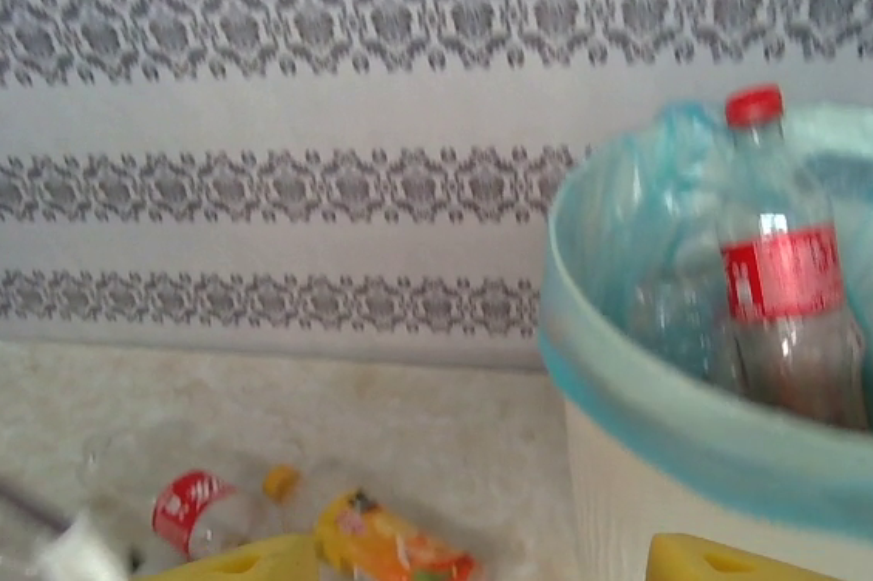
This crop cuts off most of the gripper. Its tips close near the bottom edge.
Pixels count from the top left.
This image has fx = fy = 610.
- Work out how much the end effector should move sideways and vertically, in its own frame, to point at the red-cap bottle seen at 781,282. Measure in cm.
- Right: 17 centimeters, down: 5 centimeters.
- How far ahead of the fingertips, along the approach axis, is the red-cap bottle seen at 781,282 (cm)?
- Roughly 24 centimeters.
